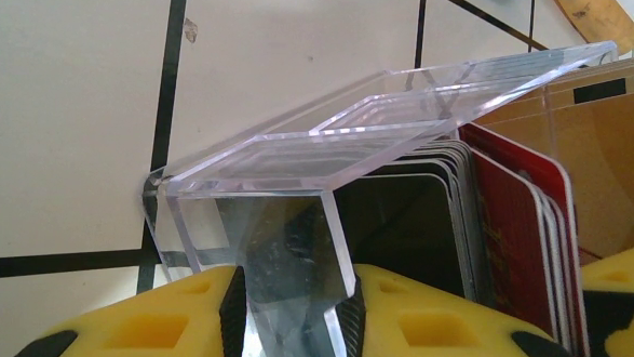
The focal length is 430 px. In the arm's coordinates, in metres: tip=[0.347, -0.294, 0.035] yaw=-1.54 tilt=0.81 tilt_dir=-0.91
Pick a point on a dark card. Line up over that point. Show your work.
Dark card: pixel (407, 224)
Going straight down, the gripper lands at: (292, 284)
Gap right in the image ≈ 0.011 m
Gap up in the image ≈ 0.015 m
Image right, in the arm's axes = (cos(yaw), sin(yaw)) = (cos(-1.54), sin(-1.54)) = (0.031, -1.000)
Image up, in the arm's axes = (-sin(yaw), cos(yaw)) = (1.000, 0.031)
Move = gap right · image right + gap up · image up = 0.011 · (0.031, -1.000) + 0.015 · (1.000, 0.031) = (0.015, -0.011) m
Target = tip + move = (0.347, -0.294) + (0.015, -0.011) = (0.362, -0.305) m
Distance to move = √(0.015² + (-0.011)²) = 0.019 m
Lined up already (within 0.02 m)? 0.019 < 0.02, so yes
